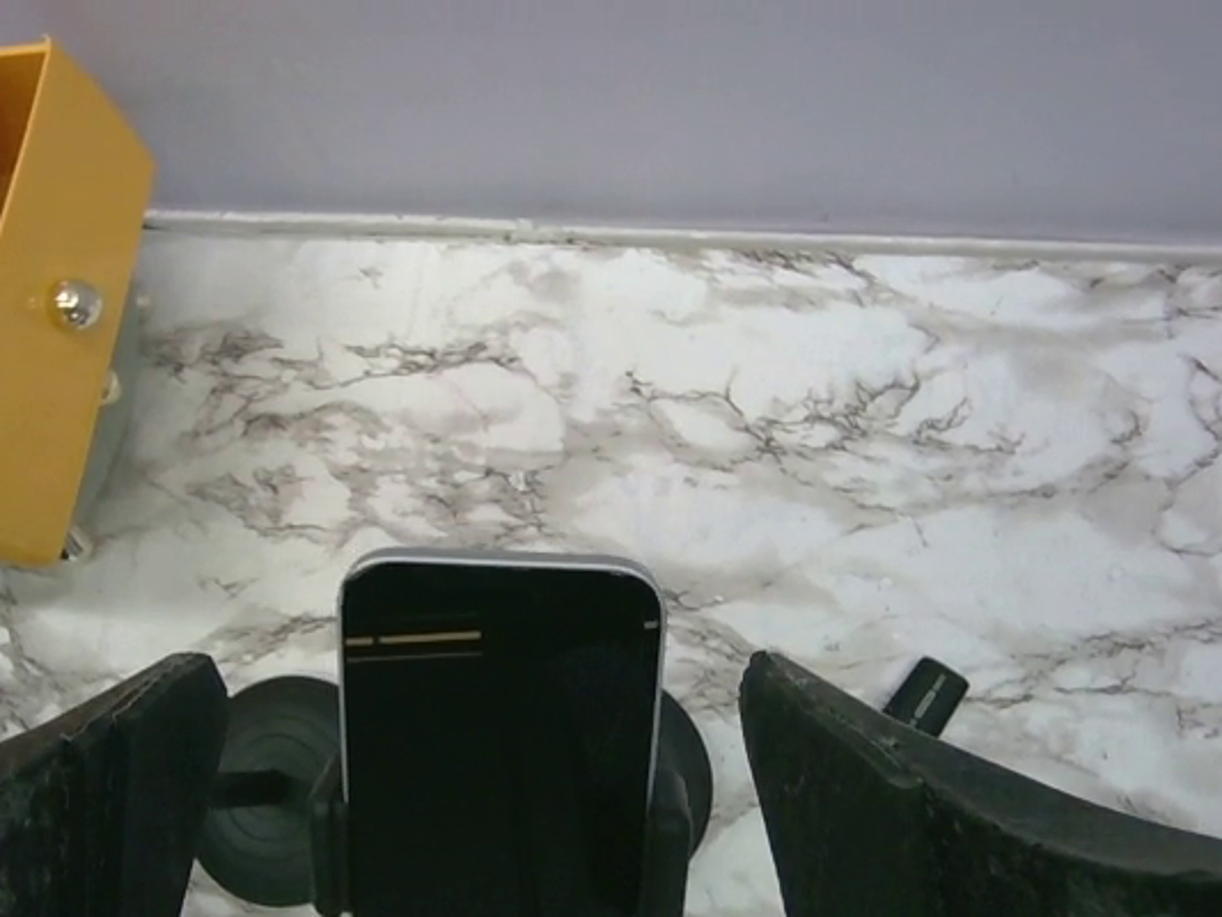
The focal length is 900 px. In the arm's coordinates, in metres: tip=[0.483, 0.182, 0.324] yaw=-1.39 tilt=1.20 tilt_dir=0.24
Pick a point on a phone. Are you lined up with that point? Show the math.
Phone: pixel (498, 814)
Where the gripper would land if lowered vertically: (526, 719)
Gap right in the picture ≈ -0.009 m
Gap up in the picture ≈ -0.019 m
Picture right, in the arm's axes = (cos(yaw), sin(yaw)) = (cos(-1.39), sin(-1.39)) = (0.180, -0.984)
Picture up, in the arm's axes = (-sin(yaw), cos(yaw)) = (0.984, 0.180)
Move = gap right * picture right + gap up * picture up = -0.009 * (0.180, -0.984) + (-0.019) * (0.984, 0.180) = (-0.020, 0.005) m
Target = tip + move = (0.483, 0.182) + (-0.020, 0.005) = (0.463, 0.187) m
Distance to move = sqrt((-0.020)^2 + 0.005^2) = 0.021 m
Lined up (within 0.02 m)? 0.021 >= 0.02, so no
